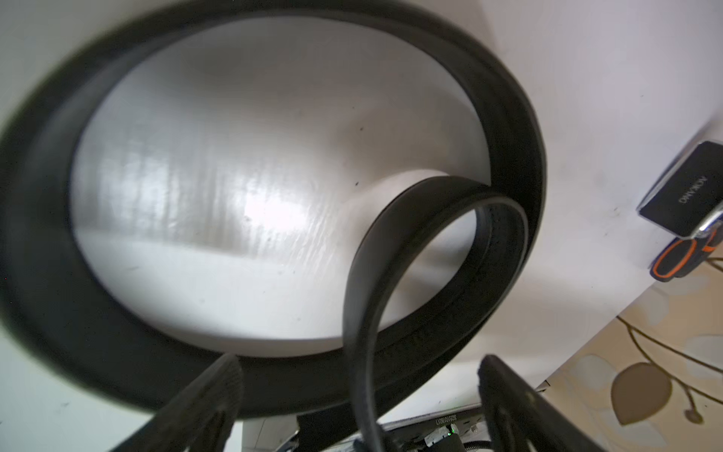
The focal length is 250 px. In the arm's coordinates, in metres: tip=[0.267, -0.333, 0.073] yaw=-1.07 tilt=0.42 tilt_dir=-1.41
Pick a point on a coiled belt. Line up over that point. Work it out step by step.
Coiled belt: at (69, 319)
Spot straight below the gripper: (321, 269)
Offset right in the image ≈ -0.092 m
Offset up in the image ≈ 0.020 m (as if seen from straight overhead; perspective puts the point's pixel below the landing spot)
Image right, in the arm's axes = (cos(yaw), sin(yaw)) = (cos(-1.07), sin(-1.07)) = (0.480, -0.877)
Image up, in the arm's axes = (-sin(yaw), cos(yaw)) = (0.877, 0.480)
Move = offset right × image right + offset up × image up = -0.092 × (0.480, -0.877) + 0.020 × (0.877, 0.480) = (-0.027, 0.090) m
Target = tip + move = (0.267, -0.333) + (-0.027, 0.090) = (0.240, -0.243) m
Distance to move = √((-0.027)² + 0.090²) = 0.094 m
Lined up before the move (within 0.02 m)? 0.094 ≥ 0.02, so no
